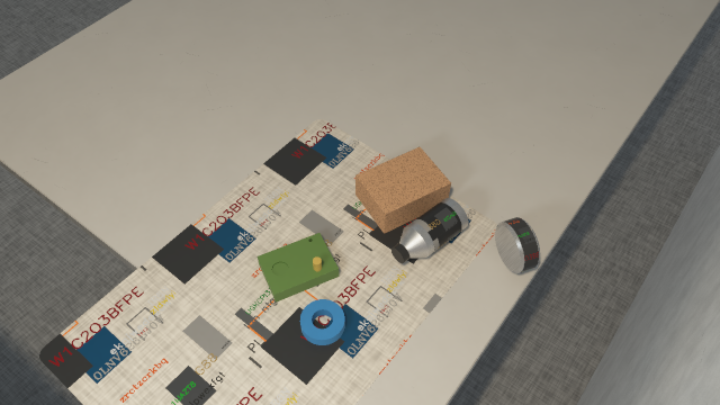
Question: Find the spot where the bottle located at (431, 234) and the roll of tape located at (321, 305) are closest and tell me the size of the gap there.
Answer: 0.123 m.

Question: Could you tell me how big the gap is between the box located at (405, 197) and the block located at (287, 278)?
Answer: 0.100 m.

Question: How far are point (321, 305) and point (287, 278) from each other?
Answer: 0.069 m.

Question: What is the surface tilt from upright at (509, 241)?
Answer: 1°.

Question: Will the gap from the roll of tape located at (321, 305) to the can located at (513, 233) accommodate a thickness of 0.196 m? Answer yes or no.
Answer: Yes.

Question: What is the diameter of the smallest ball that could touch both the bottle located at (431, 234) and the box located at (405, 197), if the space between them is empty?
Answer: 0.011 m.

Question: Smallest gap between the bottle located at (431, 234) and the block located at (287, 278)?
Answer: 0.090 m.

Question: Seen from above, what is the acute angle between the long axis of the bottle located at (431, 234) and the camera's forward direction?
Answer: 50°.

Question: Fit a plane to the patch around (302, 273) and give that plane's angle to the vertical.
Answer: 90°.

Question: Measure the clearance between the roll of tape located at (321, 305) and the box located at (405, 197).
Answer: 0.160 m.

